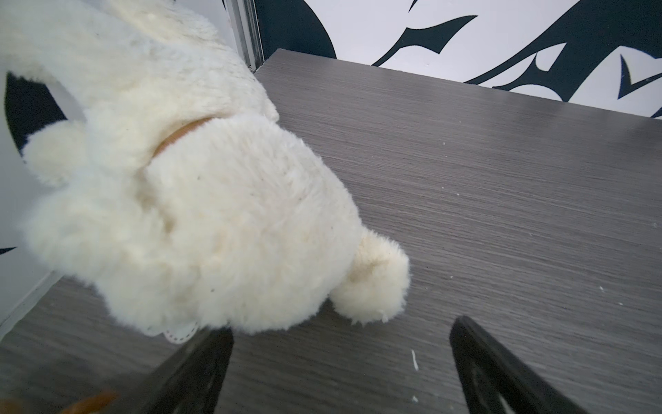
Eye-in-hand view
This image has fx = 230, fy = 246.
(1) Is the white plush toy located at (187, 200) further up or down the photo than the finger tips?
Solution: up
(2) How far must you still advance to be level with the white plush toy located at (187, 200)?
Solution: around 13 millimetres
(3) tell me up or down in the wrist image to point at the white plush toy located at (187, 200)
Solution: up
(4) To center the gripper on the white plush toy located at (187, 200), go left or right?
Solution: left
